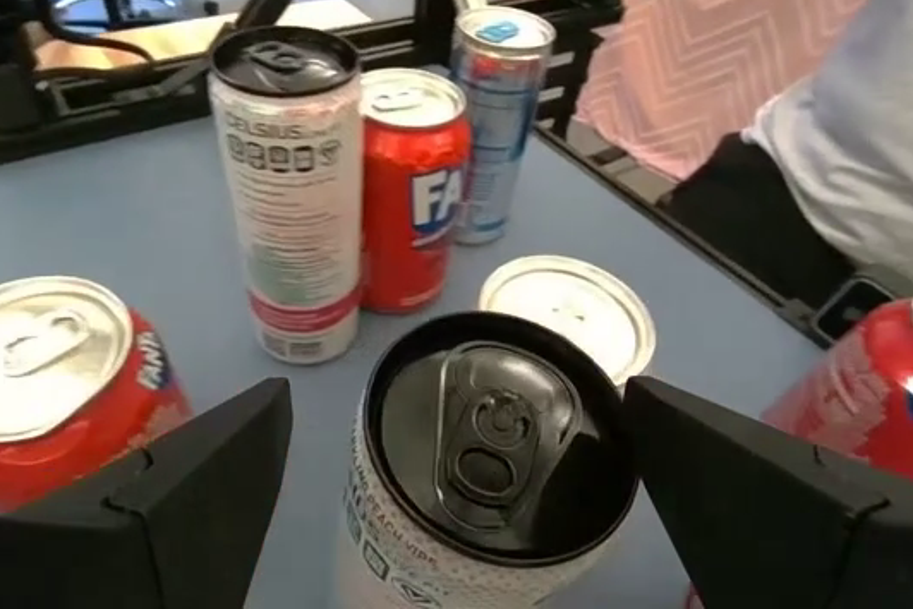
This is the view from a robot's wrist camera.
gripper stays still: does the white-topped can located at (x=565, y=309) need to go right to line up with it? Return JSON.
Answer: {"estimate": false}
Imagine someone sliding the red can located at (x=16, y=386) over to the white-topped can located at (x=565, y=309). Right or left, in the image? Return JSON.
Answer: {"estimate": "right"}
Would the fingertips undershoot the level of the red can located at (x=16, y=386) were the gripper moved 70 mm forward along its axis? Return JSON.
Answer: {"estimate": false}
